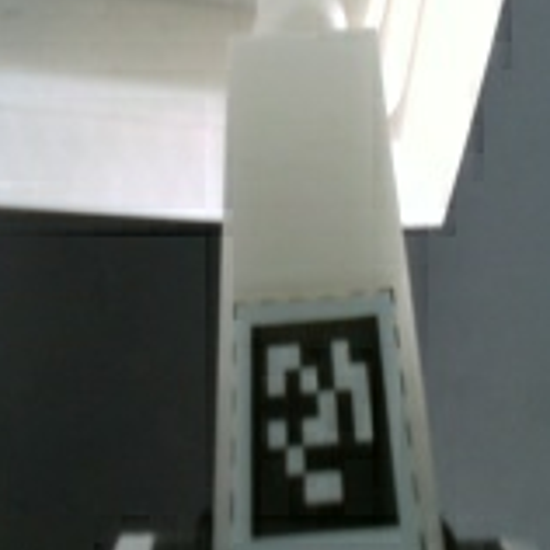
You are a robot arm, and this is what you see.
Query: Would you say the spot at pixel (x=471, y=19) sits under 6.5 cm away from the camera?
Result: No.
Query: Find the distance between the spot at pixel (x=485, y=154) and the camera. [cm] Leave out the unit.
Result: 20.2
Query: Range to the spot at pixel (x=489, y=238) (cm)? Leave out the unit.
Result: 22.0
